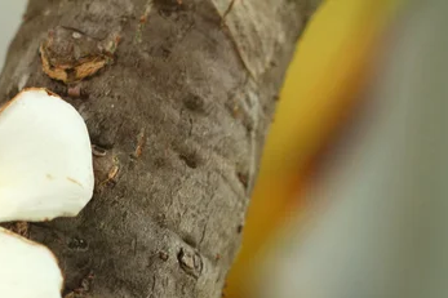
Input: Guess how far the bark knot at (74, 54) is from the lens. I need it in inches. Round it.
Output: 10 inches.
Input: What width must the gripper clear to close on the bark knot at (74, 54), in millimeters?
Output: 16 millimeters.
